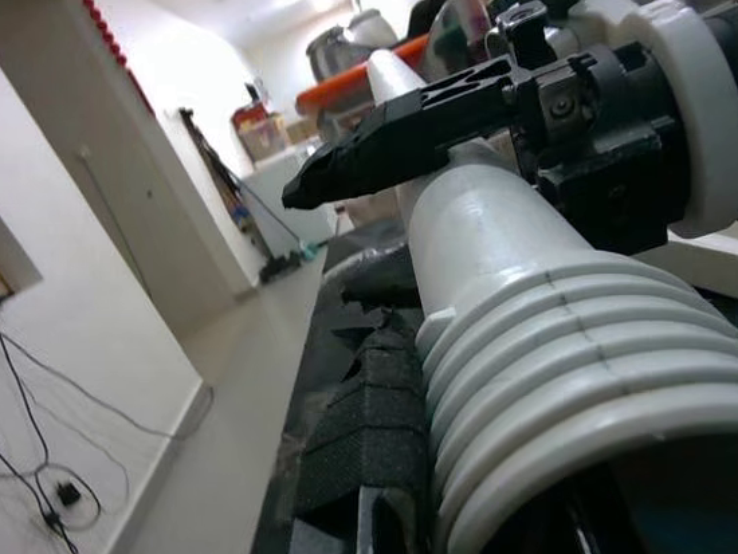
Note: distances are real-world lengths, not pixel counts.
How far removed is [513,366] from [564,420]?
1.1cm

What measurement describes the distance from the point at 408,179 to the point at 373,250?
0.63m

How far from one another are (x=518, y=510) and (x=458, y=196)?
0.08m

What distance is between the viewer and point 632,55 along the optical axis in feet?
0.40

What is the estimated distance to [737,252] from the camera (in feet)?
1.05

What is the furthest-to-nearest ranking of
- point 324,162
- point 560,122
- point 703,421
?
point 324,162
point 560,122
point 703,421

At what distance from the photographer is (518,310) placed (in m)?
0.07

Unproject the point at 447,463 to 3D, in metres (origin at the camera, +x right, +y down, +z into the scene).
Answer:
(0.010, 0.024, 0.069)

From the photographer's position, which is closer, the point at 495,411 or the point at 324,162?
the point at 495,411

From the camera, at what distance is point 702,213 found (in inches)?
4.70

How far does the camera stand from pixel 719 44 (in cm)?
11.2

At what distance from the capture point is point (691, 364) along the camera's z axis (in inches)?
2.40

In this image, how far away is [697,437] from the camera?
67mm

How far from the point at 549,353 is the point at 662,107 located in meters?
0.08

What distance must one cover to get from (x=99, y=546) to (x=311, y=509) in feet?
5.52

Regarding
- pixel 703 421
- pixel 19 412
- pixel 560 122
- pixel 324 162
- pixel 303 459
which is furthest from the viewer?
pixel 19 412

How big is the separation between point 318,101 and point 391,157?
1.20m

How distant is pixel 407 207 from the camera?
0.16 metres

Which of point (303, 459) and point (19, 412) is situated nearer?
point (303, 459)

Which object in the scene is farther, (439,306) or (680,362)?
(439,306)

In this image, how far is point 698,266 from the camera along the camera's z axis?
353 mm

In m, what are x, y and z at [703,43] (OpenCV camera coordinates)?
(0.070, -0.049, 0.111)

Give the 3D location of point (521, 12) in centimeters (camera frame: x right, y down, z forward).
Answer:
(4.6, -7.9, 16.1)
